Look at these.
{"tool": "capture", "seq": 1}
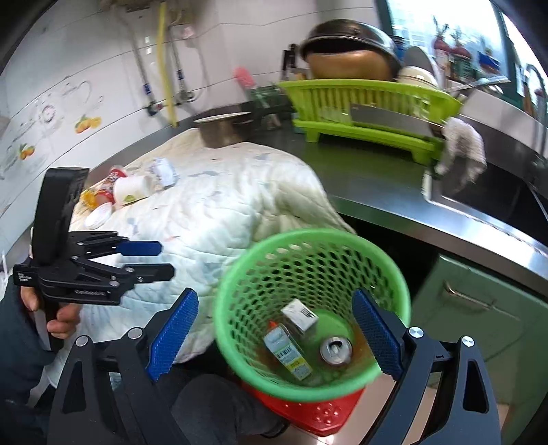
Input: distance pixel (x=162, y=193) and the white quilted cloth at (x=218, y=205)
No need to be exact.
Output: 189 mm
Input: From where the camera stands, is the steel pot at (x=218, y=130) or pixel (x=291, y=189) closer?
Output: Pixel (x=291, y=189)
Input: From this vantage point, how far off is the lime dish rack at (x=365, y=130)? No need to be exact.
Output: 392 mm
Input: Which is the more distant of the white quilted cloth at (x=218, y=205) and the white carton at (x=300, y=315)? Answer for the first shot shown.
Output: The white quilted cloth
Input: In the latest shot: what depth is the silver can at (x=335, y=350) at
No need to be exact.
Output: 305 mm
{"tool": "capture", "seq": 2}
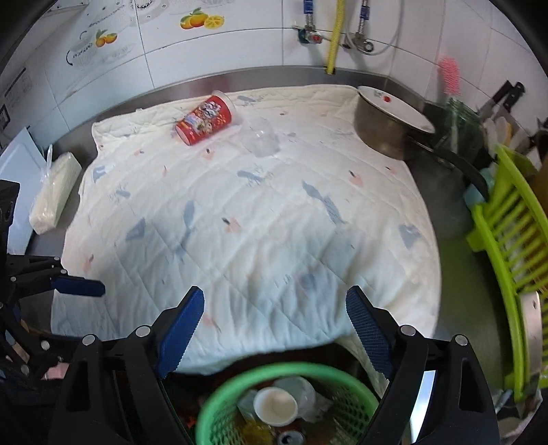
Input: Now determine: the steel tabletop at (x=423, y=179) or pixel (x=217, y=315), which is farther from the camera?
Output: The steel tabletop at (x=423, y=179)
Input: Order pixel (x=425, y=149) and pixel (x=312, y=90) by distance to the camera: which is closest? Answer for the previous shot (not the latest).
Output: Pixel (x=425, y=149)
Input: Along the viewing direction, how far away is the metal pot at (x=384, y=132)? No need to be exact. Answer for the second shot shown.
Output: 321 mm
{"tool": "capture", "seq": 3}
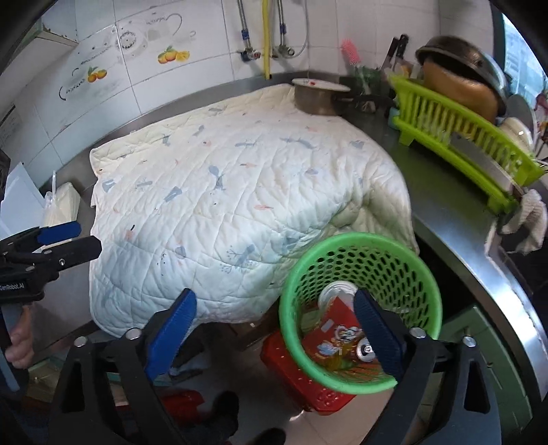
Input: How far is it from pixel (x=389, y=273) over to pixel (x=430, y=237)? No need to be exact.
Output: 120 mm
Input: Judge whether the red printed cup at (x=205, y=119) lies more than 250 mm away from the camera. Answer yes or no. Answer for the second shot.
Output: Yes
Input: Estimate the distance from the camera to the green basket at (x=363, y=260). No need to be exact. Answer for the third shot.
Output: 387 mm
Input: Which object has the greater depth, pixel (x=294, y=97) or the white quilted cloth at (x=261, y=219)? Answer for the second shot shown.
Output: Pixel (x=294, y=97)
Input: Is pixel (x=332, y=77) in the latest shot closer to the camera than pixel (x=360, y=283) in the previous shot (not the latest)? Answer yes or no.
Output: No
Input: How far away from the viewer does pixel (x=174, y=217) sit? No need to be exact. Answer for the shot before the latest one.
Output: 285 mm
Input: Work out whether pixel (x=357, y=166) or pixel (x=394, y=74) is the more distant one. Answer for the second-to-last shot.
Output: Pixel (x=394, y=74)
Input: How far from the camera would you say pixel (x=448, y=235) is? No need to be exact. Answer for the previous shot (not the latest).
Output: 268 mm
